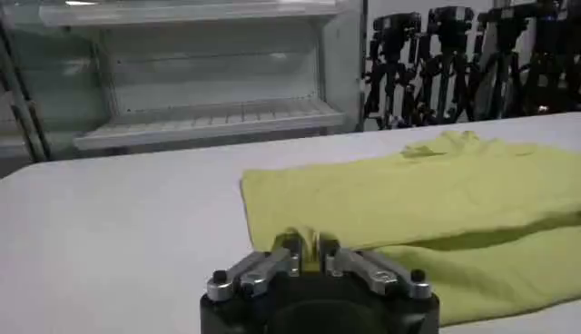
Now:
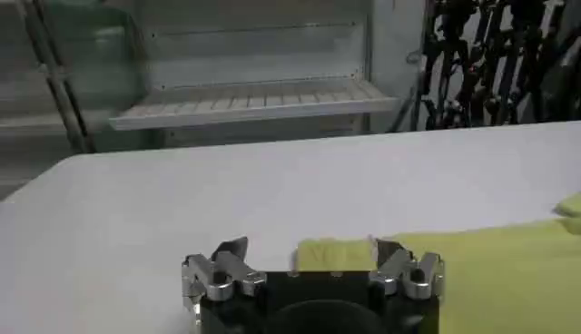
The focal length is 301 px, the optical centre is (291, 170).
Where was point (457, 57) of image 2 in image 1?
[397, 78]
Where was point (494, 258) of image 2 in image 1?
[382, 210]
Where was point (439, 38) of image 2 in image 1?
[382, 62]
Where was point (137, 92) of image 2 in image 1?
[102, 115]
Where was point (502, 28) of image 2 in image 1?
[433, 53]
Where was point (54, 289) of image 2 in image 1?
[16, 253]
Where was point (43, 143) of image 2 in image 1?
[2, 165]
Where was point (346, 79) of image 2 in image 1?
[303, 99]
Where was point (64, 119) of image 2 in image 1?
[27, 141]
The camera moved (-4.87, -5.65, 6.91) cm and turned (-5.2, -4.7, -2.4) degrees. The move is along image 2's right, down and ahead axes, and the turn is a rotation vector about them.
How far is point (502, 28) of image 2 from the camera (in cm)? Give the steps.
Same point in image 1: (433, 53)
Lens distortion: small
Without the rotation = (433, 53) rotated by (5.2, 4.7, 2.4) degrees = (477, 21)
Shift in x = 477 − 502 = -25 px
Pixels from centre = 477 − 291 = 186 px
Depth = (focal length × move right − pixels from centre × move ahead) ÷ shift = (301 × (-4.87) − 186 × 6.91) ÷ (-25) = (-1465.87 − 1285.26) ÷ (-25) = -2751.13 ÷ (-25) = 110.0 cm
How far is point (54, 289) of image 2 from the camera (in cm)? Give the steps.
Same point in image 1: (16, 253)
Lens distortion: small
Without the rotation = (16, 253) rotated by (5.2, 4.7, 2.4) degrees = (60, 210)
Shift in y = 210 − 289 = -79 px
Pixels from centre = 210 − 170 = 40 px
Depth = (focal length × move down − pixels from centre × move ahead) ÷ shift = (301 × (-5.65) − 40 × 6.91) ÷ (-79) = (-1700.65 − 276.4) ÷ (-79) = -1977.05 ÷ (-79) = 25.0 cm
